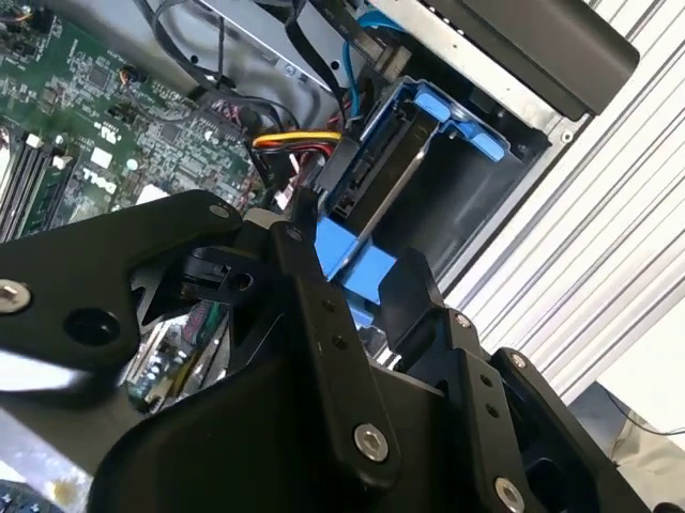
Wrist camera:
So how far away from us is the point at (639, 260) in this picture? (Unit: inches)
15
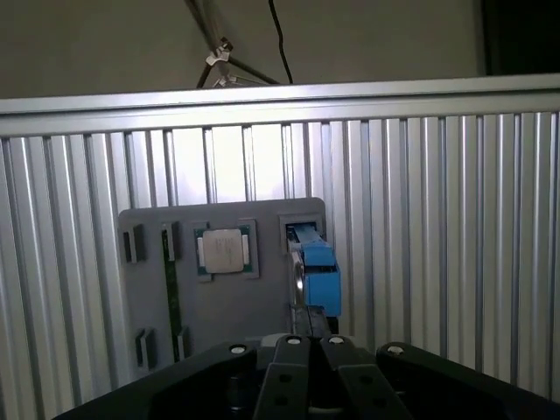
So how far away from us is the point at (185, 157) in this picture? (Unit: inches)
14
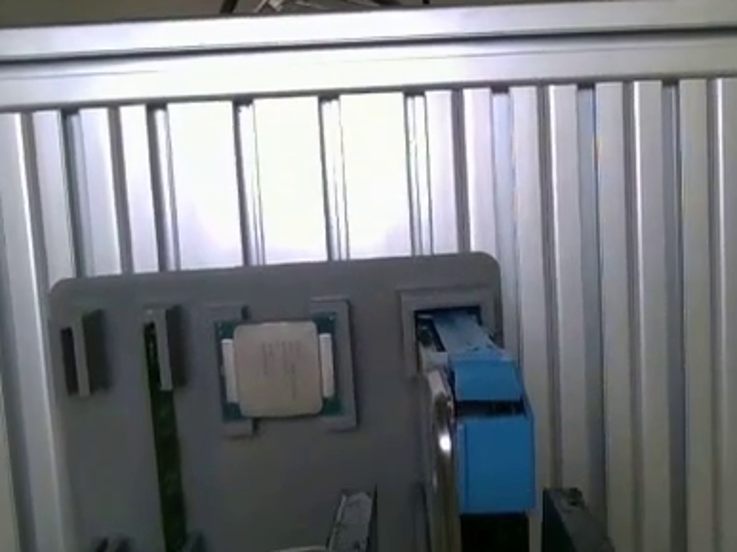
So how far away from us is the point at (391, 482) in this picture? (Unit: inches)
14
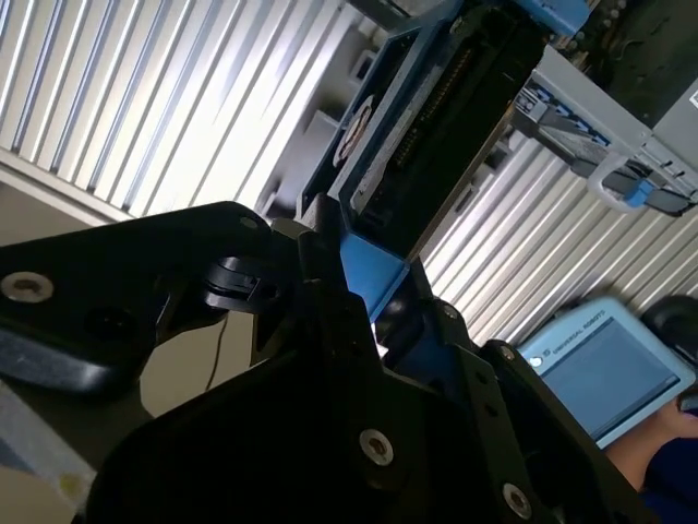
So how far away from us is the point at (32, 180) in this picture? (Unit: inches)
19
